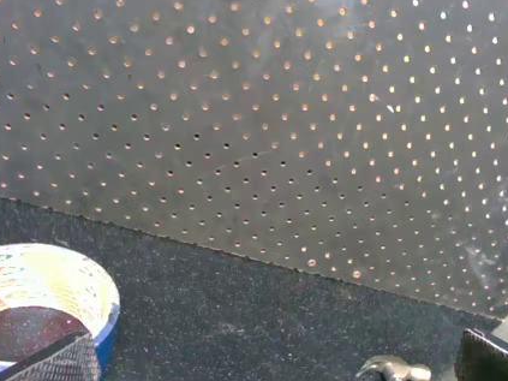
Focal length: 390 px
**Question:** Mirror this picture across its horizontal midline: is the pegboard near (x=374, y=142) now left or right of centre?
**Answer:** right

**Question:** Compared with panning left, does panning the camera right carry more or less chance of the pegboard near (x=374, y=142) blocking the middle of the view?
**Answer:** more

